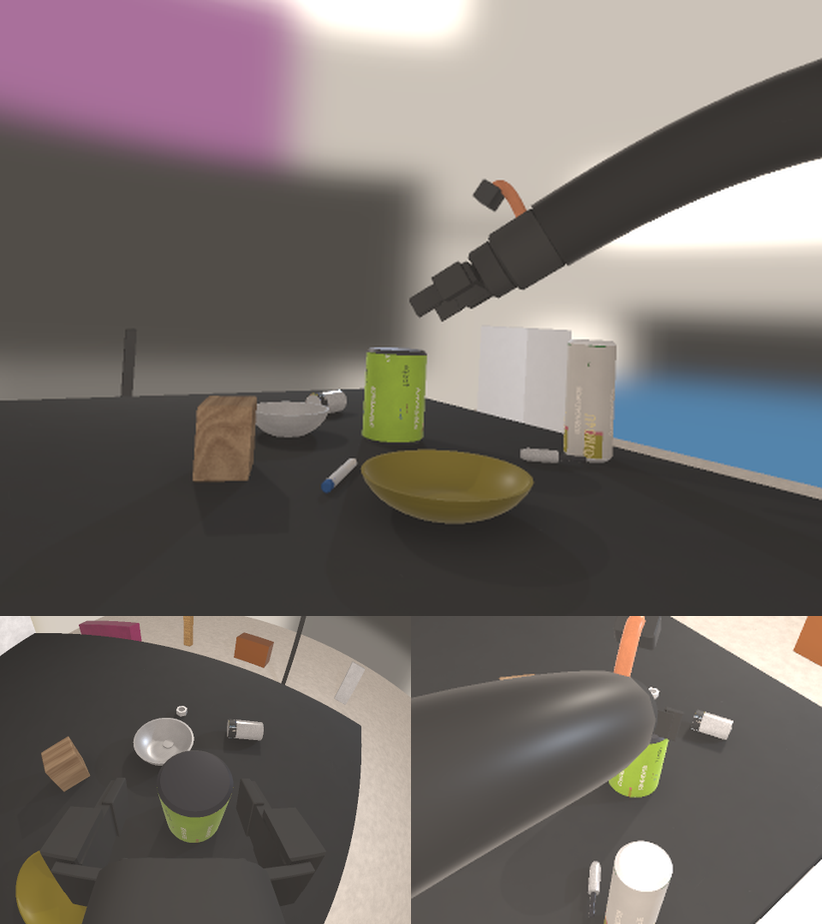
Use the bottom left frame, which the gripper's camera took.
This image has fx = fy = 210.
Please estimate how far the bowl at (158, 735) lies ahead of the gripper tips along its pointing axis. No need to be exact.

Roughly 9 inches ahead of the tips.

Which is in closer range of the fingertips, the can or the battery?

Looks like the can.

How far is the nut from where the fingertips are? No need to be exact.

11 inches from the fingertips.

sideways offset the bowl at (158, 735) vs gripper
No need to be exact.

Should be 2 inches to the left.

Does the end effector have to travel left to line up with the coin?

yes

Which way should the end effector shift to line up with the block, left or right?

It's left for the block.

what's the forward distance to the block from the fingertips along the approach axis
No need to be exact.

Still 6 inches.

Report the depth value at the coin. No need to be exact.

I'd estimate 14 inches.

